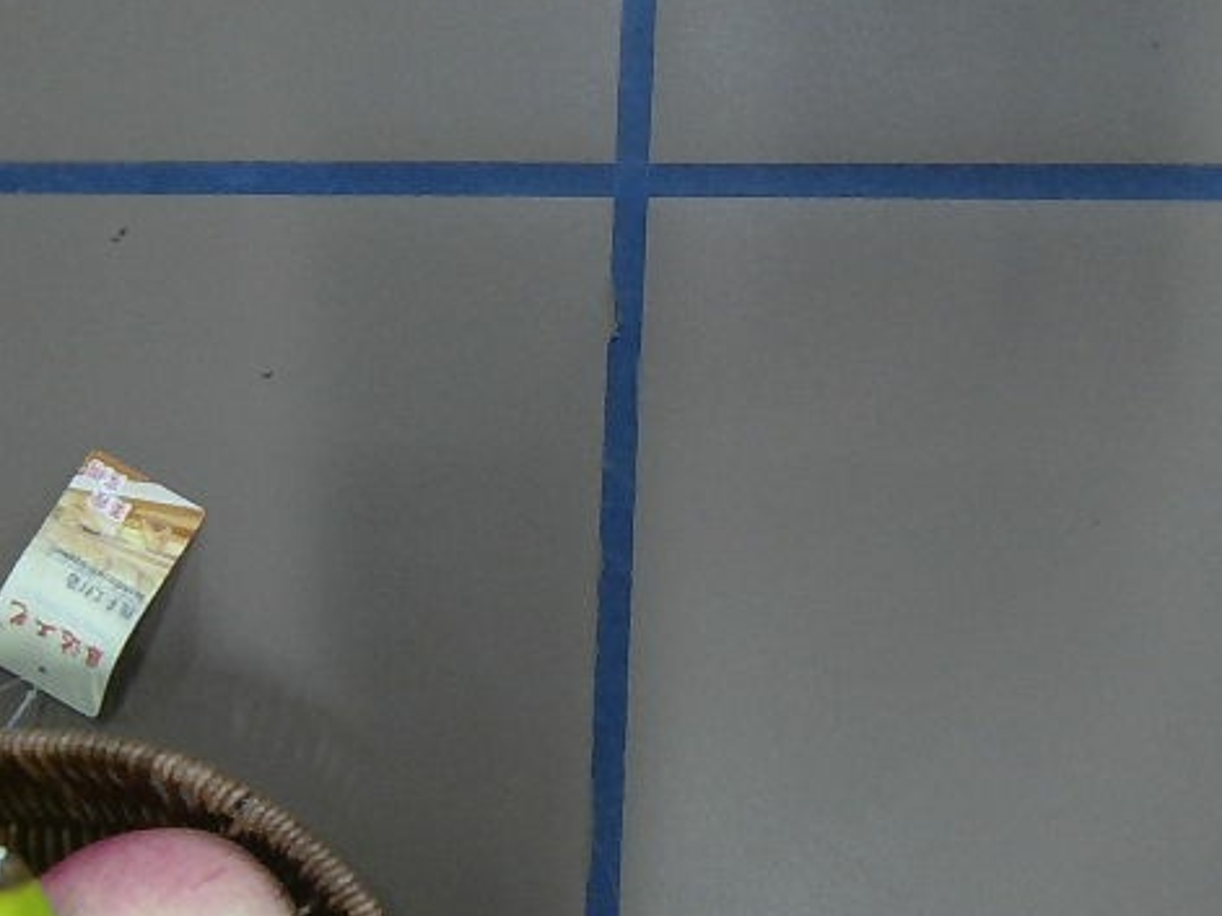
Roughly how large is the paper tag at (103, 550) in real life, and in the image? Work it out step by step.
Actual size ≈ 7.1 cm
Endpoints: (33, 680), (145, 475)
Size in pixels = sqrt((145 - 33)^2 + (680 - 475)^2) = 234 px
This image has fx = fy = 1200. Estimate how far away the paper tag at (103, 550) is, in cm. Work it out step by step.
Depth = focal length * actual size / size in pixels = 1200 * 7.1 / 234 = 36.4 cm
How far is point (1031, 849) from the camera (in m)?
0.34
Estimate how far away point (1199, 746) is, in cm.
33.5
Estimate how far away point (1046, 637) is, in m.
0.34
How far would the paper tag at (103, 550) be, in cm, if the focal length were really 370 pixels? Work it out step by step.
Depth = focal length * actual size / size in pixels = 370 * 7.1 / 234 = 11.2 cm
